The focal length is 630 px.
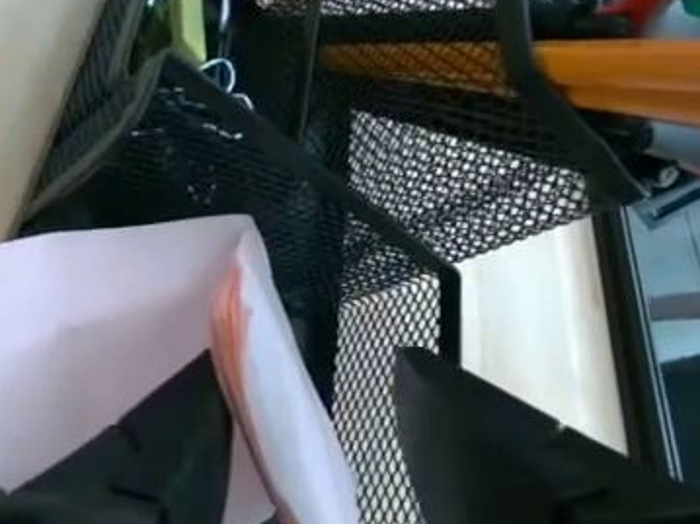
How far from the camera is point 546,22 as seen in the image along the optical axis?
0.126m

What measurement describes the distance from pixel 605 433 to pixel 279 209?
285 mm

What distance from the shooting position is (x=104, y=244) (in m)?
0.131

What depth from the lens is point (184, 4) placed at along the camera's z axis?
16.5 centimetres

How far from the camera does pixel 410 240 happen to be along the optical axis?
0.162 meters

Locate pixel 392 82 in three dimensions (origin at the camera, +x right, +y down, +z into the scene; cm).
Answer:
(1.0, -4.6, 16.7)

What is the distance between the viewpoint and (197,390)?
0.272 feet

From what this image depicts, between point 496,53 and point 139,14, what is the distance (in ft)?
0.254

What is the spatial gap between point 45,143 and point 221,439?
0.336 feet

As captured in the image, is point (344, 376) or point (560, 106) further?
point (344, 376)

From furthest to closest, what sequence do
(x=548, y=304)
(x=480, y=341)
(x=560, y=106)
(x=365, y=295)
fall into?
(x=548, y=304) > (x=480, y=341) > (x=365, y=295) > (x=560, y=106)

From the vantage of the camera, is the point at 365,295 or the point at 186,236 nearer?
the point at 186,236

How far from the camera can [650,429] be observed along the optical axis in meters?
0.395

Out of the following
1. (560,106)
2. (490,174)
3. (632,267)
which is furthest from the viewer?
(632,267)

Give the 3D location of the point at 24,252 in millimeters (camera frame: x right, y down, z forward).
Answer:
(-67, -2, 123)

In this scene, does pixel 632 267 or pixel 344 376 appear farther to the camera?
pixel 632 267

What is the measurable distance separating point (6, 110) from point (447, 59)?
10.6 cm

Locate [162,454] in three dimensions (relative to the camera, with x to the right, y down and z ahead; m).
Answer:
(-0.020, 0.021, 0.066)

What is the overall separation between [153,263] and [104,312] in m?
0.015

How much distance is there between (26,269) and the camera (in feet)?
0.400

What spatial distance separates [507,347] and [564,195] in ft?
0.578

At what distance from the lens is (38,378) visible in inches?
4.63

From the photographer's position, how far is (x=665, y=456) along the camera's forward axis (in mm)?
385
